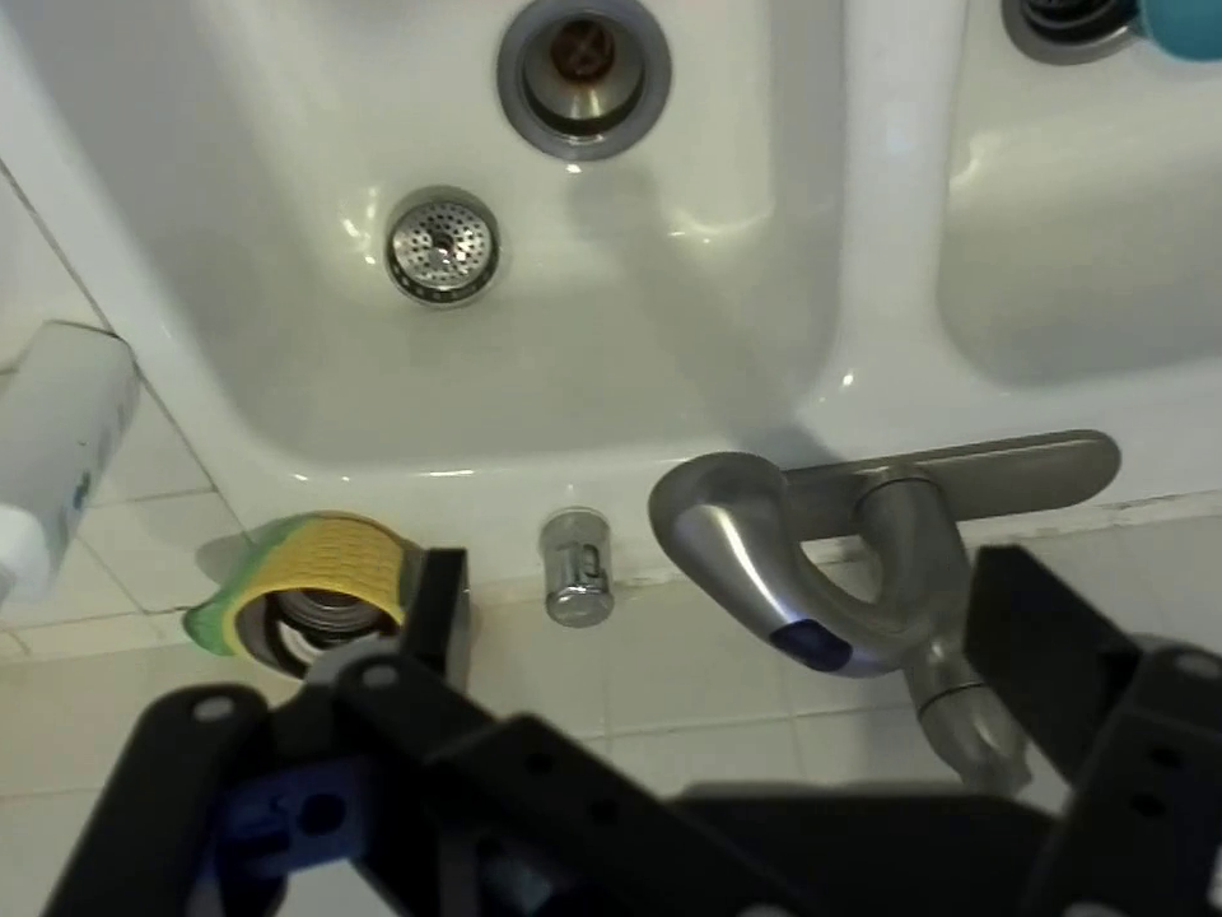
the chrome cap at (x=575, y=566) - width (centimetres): 4.1
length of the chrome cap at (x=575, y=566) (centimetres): 7.5
